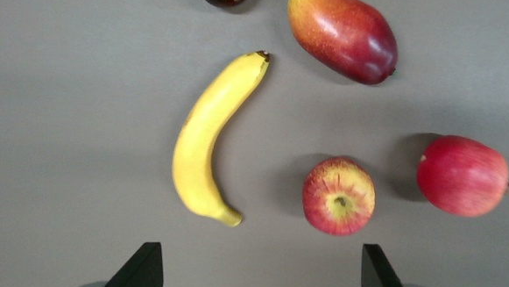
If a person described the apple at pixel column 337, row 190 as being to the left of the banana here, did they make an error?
yes
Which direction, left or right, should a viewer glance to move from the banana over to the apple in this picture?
right
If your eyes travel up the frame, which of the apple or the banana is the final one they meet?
the banana
